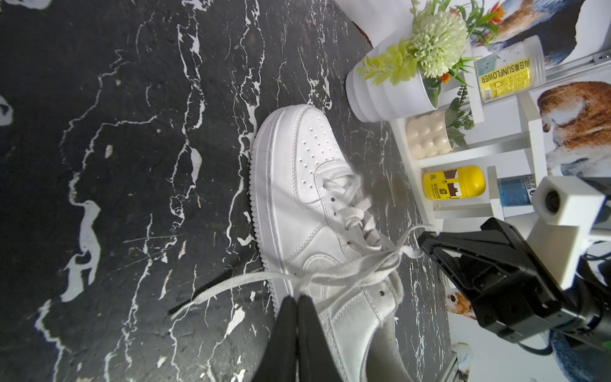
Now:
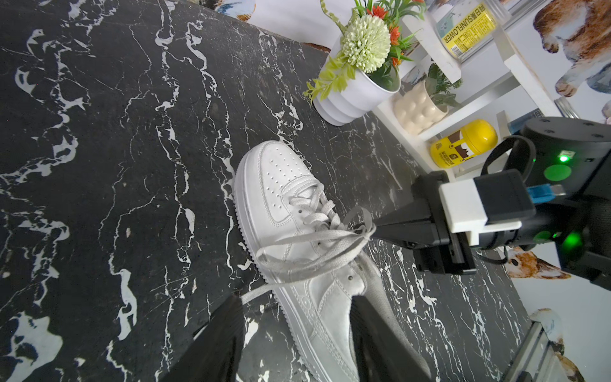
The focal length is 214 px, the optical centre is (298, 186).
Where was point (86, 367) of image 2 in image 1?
[0, 333]
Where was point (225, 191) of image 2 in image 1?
[242, 145]
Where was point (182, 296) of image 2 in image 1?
[165, 259]
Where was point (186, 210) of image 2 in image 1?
[193, 150]
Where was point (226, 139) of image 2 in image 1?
[256, 84]
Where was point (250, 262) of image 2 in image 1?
[252, 238]
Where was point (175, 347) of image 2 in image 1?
[141, 324]
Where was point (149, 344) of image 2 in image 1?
[105, 315]
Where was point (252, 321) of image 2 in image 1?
[239, 308]
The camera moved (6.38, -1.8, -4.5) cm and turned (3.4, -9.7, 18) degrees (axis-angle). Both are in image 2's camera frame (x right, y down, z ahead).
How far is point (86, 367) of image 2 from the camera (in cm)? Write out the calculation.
Same point in image 1: (0, 333)
Lens distortion: small, but non-square pixels can throw off triangulation
Depth by eye: about 16.1 cm
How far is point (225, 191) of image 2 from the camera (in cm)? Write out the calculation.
Same point in image 1: (242, 145)
Lens distortion: small
Without the rotation = (242, 145) rotated by (-3.4, 9.7, -18) degrees = (272, 172)
Parallax in x = 272 - 225 = 47 px
Pixels from centre = 272 - 298 = -26 px
Depth = (focal length * move right - pixels from centre * move ahead) / parallax = (214 * 6.38 - (-26) * (-4.5)) / 47 = (1365.32 - 117) / 47 = 1248.32 / 47 = 26.6 cm
